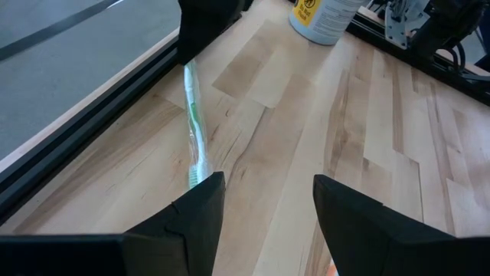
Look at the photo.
How far to the side of the end effector does the toothbrush @ [197, 169] lie? Measure in cm.
left by 5.7 cm
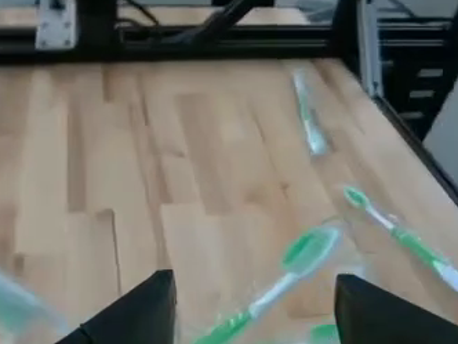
How far to the side of the end effector does the green toothbrush @ [311, 249] lie? Measure in cm.
right by 7.9 cm
